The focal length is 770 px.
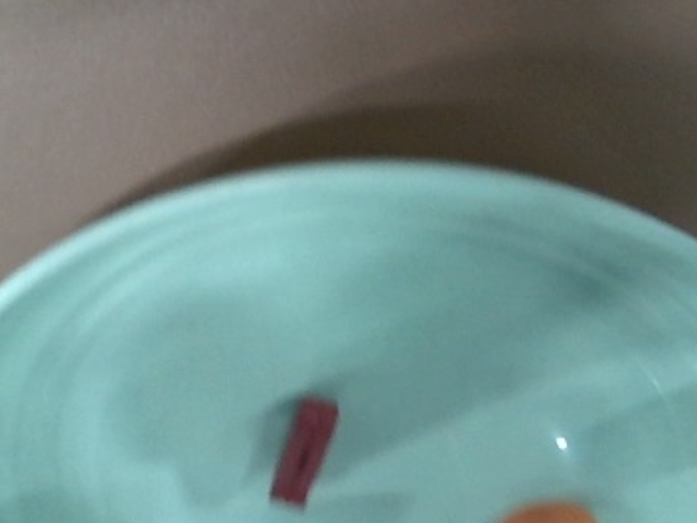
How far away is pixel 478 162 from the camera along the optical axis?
0.134 m

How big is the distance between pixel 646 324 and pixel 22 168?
0.115 m

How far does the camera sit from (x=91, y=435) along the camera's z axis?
16.0cm

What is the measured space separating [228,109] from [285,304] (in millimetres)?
37

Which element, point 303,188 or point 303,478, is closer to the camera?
point 303,188

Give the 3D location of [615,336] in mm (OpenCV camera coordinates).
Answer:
(49, 14, 139)

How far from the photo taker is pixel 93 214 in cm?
14.3

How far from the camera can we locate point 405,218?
0.125 m

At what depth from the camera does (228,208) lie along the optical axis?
0.121 meters

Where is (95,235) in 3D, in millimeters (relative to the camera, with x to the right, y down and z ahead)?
(-37, -4, 113)

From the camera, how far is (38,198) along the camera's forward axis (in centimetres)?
14.2

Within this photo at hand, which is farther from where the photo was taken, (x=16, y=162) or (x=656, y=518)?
(x=656, y=518)

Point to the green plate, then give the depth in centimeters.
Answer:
(107, 364), 15.0 centimeters

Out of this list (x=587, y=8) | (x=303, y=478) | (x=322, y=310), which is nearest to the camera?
(x=587, y=8)

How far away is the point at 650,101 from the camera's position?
0.418ft

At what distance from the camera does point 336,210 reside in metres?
0.125

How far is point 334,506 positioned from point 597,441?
58mm

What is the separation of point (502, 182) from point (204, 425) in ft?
0.287
